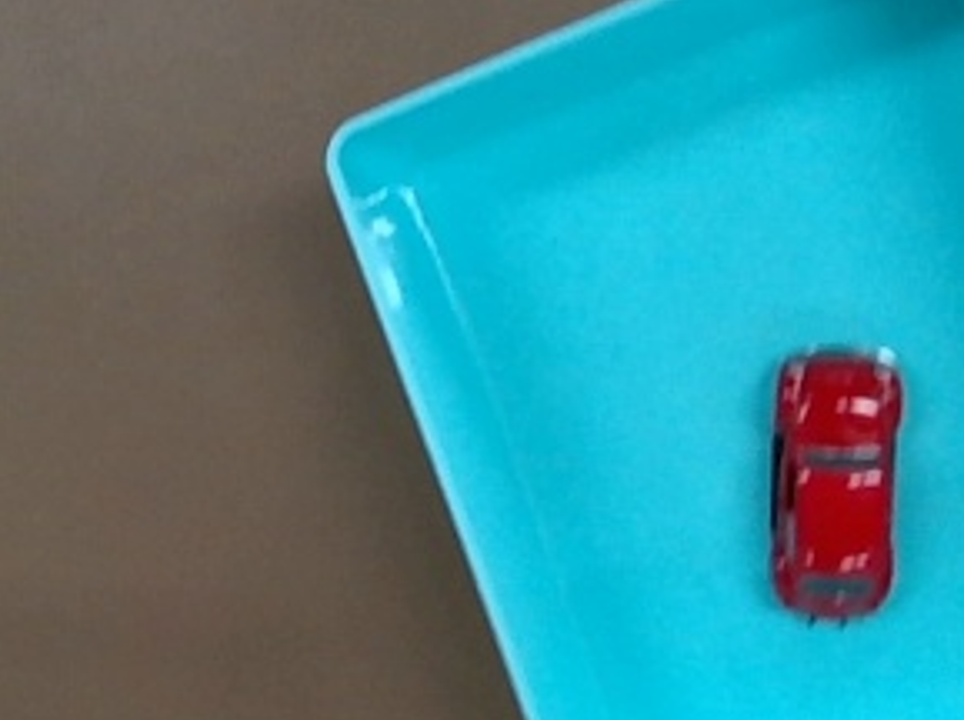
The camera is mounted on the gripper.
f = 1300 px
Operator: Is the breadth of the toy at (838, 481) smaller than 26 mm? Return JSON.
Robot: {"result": false}
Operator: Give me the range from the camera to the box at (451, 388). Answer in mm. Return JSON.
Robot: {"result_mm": 509}
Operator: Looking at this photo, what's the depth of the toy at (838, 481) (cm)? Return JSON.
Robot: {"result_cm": 48.6}
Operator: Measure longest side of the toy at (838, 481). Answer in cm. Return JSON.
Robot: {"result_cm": 10.4}
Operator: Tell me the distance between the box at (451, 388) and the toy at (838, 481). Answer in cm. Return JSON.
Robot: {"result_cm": 15.0}
